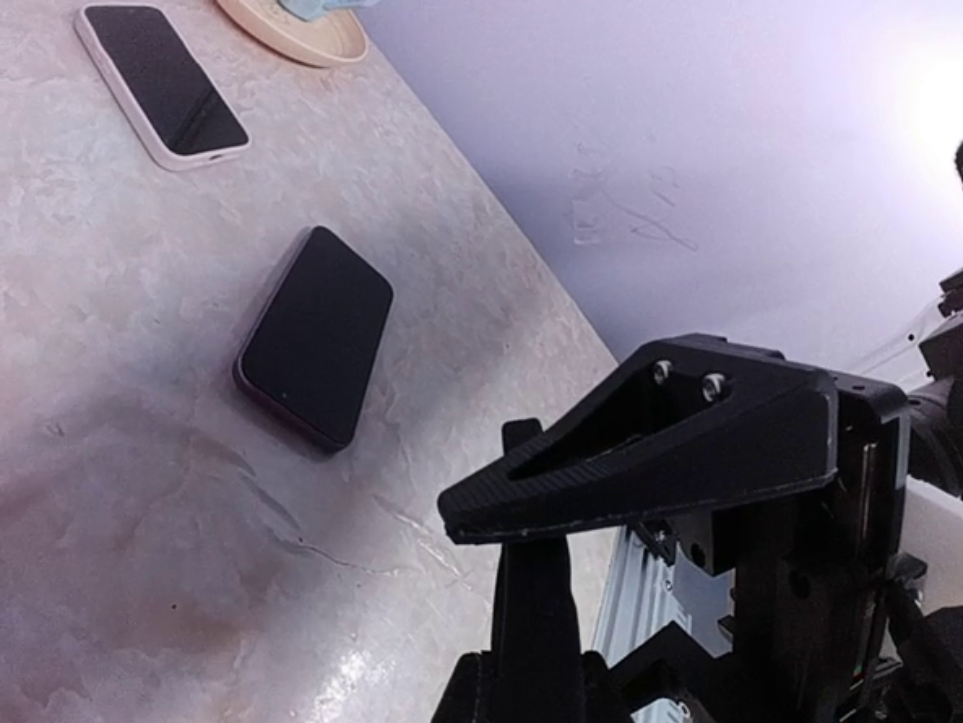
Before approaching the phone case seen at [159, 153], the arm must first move 19.7 centimetres left and 9.3 centimetres up.
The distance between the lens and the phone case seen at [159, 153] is 25.1 centimetres.
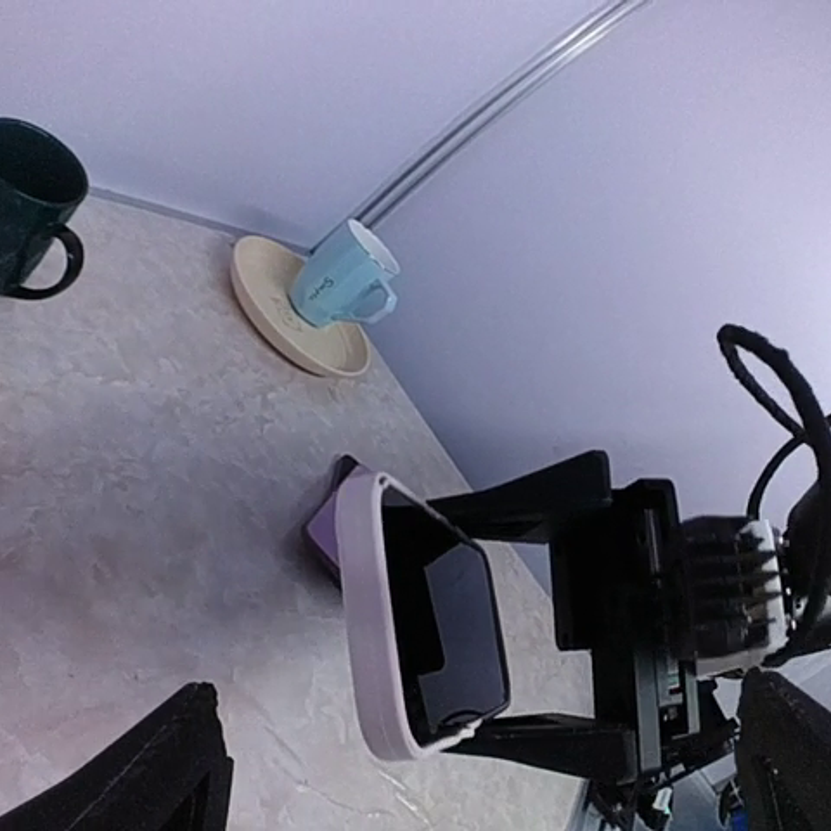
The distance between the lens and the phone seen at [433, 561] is 19.5 centimetres.
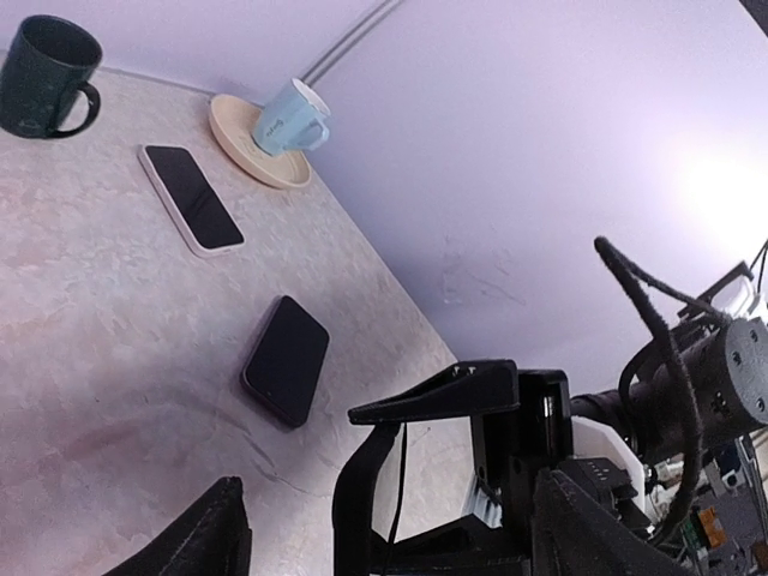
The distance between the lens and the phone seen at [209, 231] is 39.6 centimetres.
